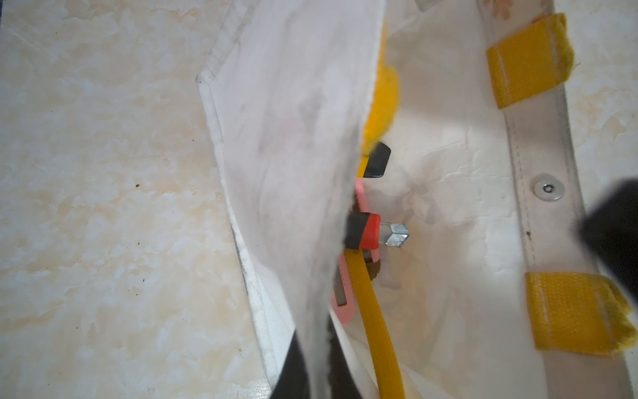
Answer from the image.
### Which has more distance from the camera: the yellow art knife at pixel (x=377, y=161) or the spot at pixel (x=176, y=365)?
The spot at pixel (x=176, y=365) sits farther back.

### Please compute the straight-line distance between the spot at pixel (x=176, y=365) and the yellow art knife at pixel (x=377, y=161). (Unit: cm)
Looks like 28.9 cm.

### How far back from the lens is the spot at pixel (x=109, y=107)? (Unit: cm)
That's 27.1 cm.

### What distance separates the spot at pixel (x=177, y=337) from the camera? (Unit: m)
It's roughly 0.243 m from the lens.

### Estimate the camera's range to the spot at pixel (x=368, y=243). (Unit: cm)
About 18.1 cm.

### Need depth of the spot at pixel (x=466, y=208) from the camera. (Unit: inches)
Roughly 7.0 in.

